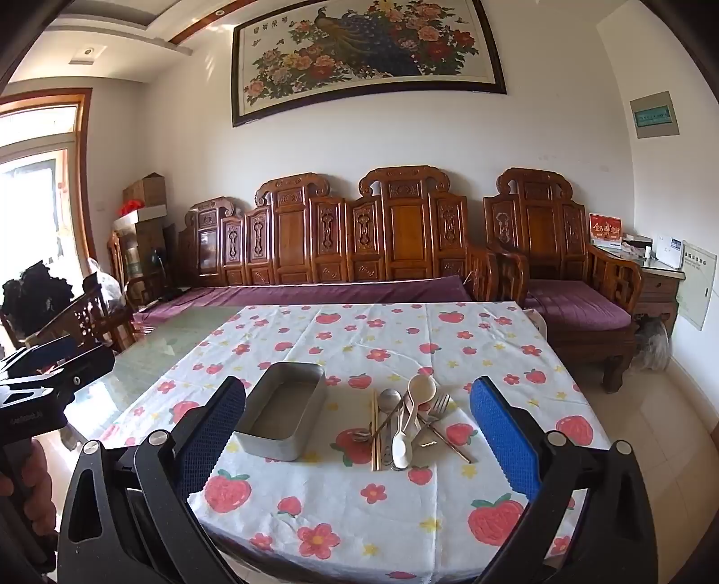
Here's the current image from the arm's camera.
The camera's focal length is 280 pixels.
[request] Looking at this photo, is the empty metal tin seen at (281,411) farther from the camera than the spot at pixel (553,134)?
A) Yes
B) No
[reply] B) No
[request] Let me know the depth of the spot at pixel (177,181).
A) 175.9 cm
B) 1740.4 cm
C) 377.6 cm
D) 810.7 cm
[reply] A) 175.9 cm
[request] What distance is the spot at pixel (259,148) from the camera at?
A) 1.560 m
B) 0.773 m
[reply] A) 1.560 m
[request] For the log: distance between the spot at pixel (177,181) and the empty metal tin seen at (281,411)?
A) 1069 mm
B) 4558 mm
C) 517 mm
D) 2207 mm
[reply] D) 2207 mm
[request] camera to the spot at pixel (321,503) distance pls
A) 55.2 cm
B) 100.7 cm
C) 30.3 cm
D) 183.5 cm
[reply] C) 30.3 cm
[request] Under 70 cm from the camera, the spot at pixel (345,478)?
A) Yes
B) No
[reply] A) Yes
